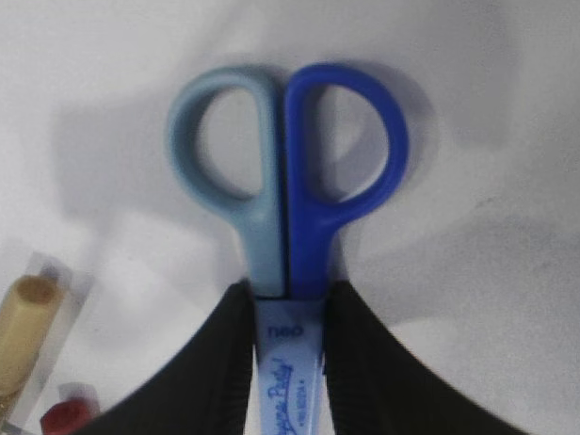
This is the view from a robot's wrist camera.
Quick one: depth of point (416, 150)?

The range from the camera to point (416, 150) is 10.1 cm.

I need to know if point (541, 48) is closer than 20 cm to the camera. Write 1 for yes and 0 for no.

1

Point (505, 55): less than 4 cm from camera? Write 1 for yes and 0 for no.

0

Where along the depth axis is point (422, 161), counting from the camera?

From where the picture was taken, point (422, 161) is about 10.2 cm away.

In terms of distance to the camera, which is greater: point (64, 420) or point (565, 203)?

Between point (64, 420) and point (565, 203), the one lying at greater depth is point (64, 420).

distance from camera to point (73, 328)?

The depth of point (73, 328) is 12.9 cm.

